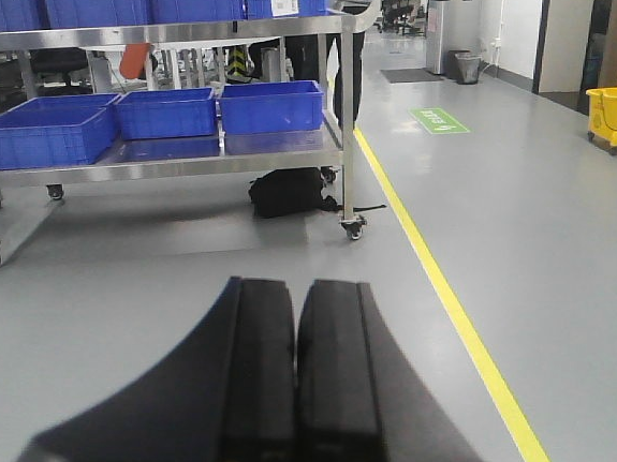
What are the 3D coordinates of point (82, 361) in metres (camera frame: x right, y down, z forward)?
(-0.661, 0.382, 1.549)

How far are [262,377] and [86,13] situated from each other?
194.4cm

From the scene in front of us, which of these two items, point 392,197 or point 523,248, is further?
point 392,197

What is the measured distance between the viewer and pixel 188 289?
1887 mm

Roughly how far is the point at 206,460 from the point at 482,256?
2120 millimetres

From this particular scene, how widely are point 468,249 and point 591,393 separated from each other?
31.60 inches

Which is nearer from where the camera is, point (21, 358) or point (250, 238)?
point (21, 358)

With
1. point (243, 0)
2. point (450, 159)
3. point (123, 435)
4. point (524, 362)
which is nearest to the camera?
point (123, 435)

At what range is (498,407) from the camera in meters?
1.367

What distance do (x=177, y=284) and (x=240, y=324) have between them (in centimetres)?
189.2

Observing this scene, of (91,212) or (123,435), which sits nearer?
(123,435)

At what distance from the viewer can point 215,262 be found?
2.065 m

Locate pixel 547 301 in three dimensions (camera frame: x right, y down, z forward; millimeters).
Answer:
(775, 227, 1784)

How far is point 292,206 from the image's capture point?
7.953 ft

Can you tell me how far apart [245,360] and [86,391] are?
1537mm

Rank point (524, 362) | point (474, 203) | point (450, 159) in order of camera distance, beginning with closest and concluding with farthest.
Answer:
point (524, 362) < point (474, 203) < point (450, 159)

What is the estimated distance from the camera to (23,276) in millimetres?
2006

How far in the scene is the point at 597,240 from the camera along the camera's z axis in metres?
2.170

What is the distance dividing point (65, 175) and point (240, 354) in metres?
1.988

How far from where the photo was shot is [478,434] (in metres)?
1.297

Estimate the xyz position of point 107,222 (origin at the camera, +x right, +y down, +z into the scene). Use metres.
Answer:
(-0.938, -0.040, 2.443)

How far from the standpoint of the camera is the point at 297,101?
7.074ft

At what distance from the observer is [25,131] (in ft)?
5.971
